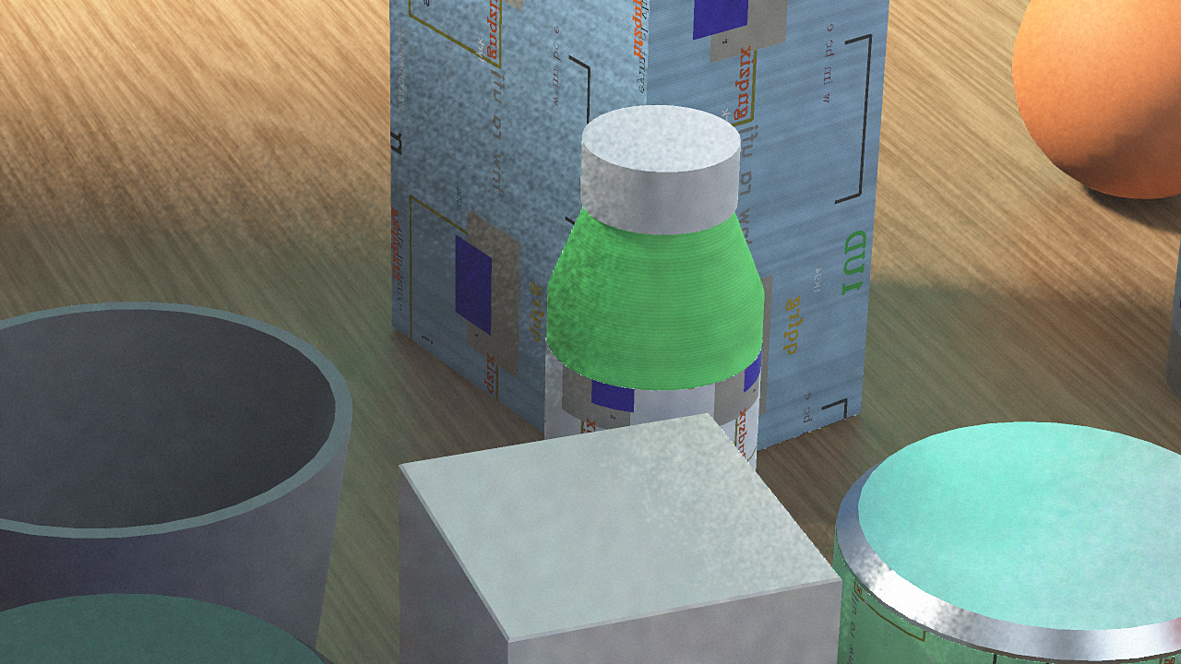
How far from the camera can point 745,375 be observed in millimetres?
637

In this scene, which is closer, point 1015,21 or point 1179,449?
point 1179,449

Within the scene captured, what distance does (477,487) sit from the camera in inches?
23.55

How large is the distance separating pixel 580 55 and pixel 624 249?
7.5 cm

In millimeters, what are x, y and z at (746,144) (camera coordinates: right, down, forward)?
(33, -39, 691)

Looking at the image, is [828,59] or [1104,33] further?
[1104,33]

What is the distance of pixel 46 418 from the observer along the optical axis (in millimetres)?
613

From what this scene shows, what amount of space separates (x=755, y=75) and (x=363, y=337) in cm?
13.7

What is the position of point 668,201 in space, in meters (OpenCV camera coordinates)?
(0.014, -0.024, 0.616)

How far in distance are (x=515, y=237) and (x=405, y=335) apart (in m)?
0.062

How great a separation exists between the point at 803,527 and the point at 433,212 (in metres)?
0.115

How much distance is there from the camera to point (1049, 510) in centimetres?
64.6

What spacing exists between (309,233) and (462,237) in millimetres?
90

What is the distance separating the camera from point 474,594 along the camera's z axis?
0.570m

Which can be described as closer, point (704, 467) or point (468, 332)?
point (704, 467)

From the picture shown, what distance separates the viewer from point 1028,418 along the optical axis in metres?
0.749

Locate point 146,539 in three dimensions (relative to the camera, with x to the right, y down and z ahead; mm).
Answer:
(-73, 34, 543)

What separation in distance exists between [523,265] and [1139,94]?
6.97 inches

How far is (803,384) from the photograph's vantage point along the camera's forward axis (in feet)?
2.402

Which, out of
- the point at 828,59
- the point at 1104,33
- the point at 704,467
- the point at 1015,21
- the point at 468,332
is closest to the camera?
the point at 704,467

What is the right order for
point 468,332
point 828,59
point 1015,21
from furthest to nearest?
point 1015,21, point 468,332, point 828,59

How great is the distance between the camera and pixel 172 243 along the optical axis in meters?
0.816

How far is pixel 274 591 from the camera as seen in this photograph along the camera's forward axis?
56.6cm
